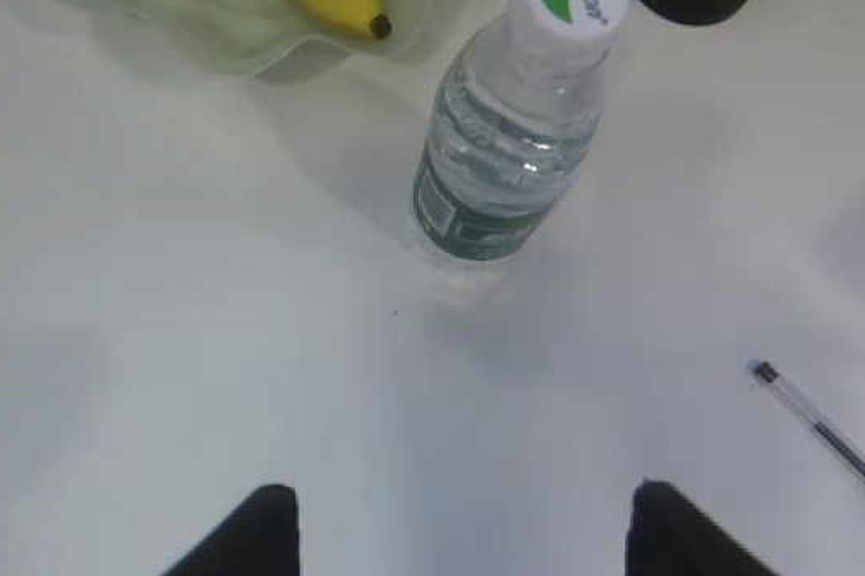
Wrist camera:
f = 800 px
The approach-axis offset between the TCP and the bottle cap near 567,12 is 5.4 inches.
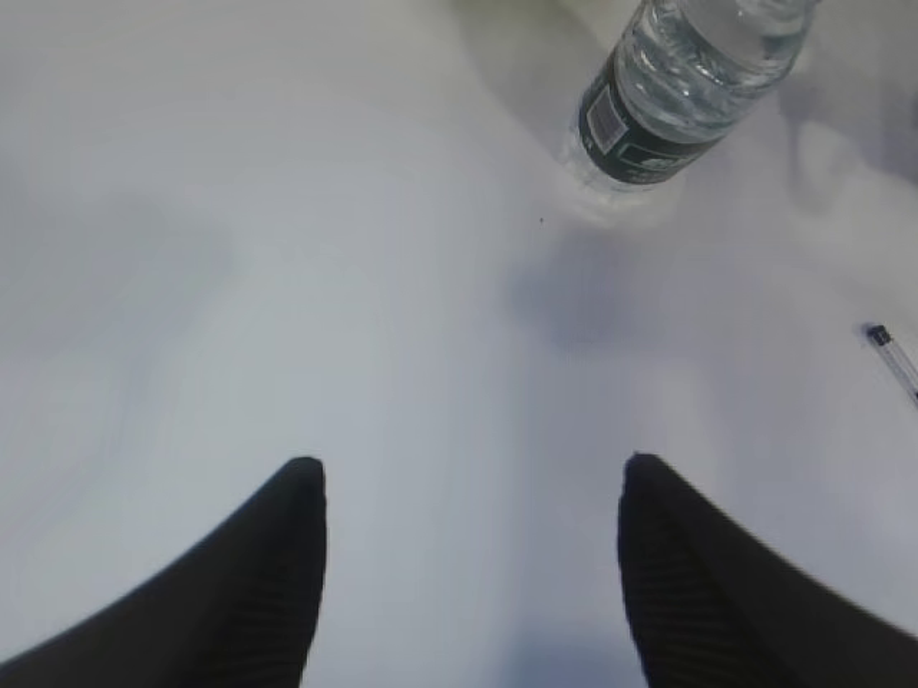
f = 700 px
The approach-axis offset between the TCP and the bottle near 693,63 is 6.6 inches.
